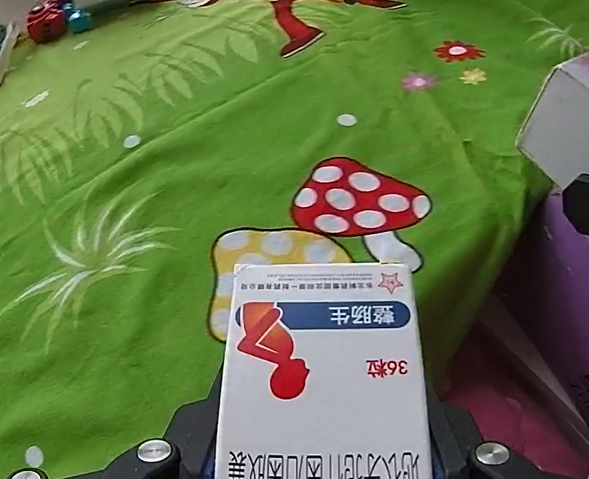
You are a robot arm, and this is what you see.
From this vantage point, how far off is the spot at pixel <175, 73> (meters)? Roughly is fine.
Its depth is about 0.28 m.
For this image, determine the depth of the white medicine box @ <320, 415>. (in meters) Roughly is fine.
The camera is 0.08 m from the white medicine box @ <320, 415>.
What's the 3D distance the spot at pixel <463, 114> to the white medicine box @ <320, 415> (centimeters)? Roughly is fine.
Roughly 20 cm.
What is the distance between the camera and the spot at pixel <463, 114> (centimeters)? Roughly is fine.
It's 23 cm away.
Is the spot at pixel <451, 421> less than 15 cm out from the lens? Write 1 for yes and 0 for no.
1
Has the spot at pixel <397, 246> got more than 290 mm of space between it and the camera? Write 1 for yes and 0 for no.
0
